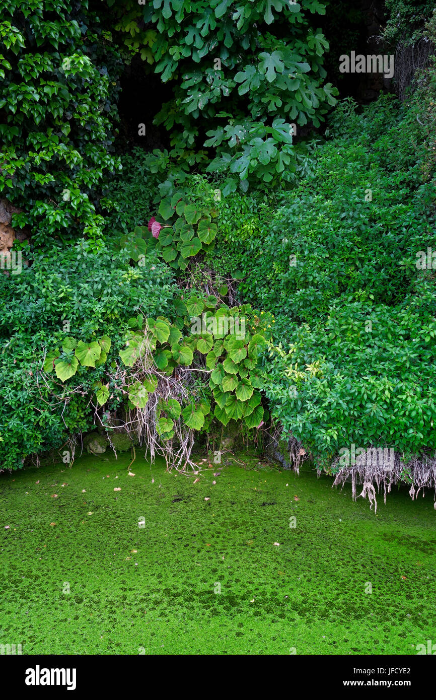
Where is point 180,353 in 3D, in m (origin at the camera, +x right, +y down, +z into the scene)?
(-0.27, 0.02, 3.35)

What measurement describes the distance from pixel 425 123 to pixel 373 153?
0.59m

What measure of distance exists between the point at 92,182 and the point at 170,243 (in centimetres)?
77

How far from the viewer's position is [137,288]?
3305 mm

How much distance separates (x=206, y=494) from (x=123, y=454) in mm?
907

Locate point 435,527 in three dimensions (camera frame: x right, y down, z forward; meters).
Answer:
(1.21, 0.98, 2.59)

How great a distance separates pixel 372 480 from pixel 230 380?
1.11m

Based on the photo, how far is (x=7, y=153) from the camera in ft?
10.7

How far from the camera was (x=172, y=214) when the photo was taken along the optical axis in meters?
4.02

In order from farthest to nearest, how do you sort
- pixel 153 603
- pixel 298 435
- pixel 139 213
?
pixel 139 213, pixel 298 435, pixel 153 603

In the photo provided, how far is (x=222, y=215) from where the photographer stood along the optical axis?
370 cm

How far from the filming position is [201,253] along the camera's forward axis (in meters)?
3.96

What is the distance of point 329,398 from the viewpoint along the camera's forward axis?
8.59 ft

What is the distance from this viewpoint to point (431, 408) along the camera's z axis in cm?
244

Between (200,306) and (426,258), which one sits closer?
(426,258)

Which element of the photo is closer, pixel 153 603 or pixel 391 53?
pixel 153 603

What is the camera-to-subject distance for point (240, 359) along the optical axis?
3166mm

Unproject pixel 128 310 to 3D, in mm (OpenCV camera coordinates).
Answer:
(-627, -274, 3277)

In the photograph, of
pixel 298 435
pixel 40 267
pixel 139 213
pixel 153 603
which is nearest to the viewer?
pixel 153 603

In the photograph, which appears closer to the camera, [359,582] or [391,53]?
[359,582]

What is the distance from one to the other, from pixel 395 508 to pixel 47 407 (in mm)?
2265

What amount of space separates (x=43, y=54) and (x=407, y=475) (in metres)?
3.70

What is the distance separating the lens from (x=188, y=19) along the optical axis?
3.88 m
